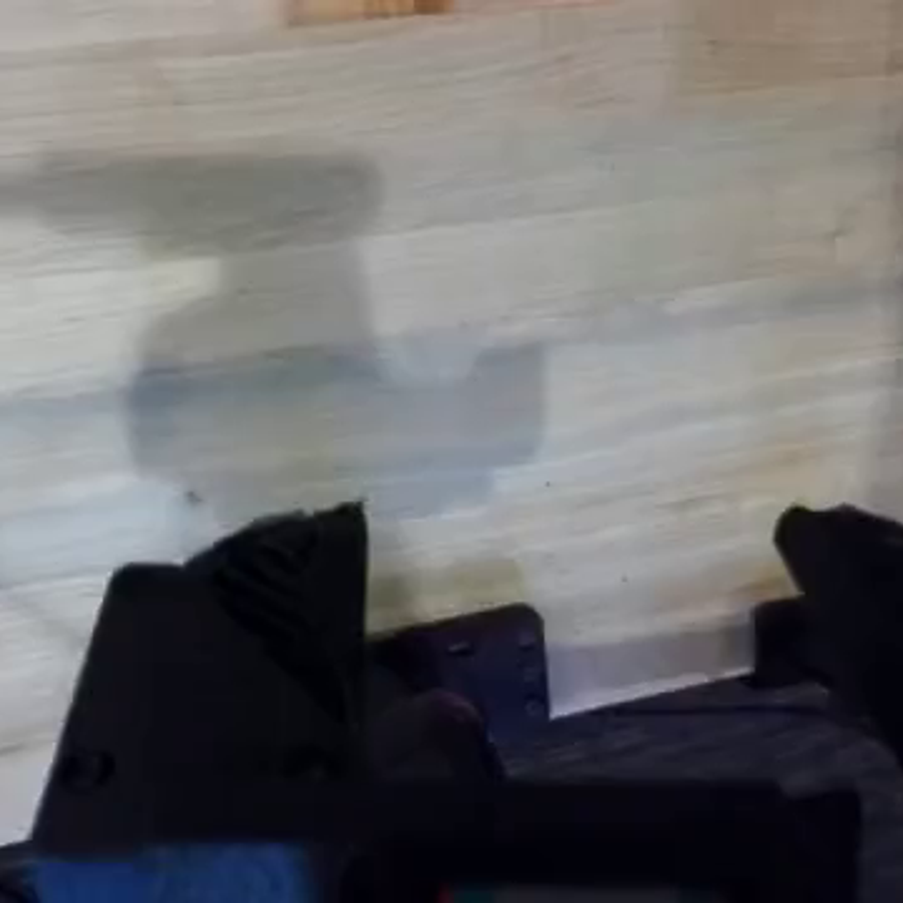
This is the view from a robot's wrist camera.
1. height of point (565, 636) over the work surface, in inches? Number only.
0.0
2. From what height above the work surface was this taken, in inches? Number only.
16.8
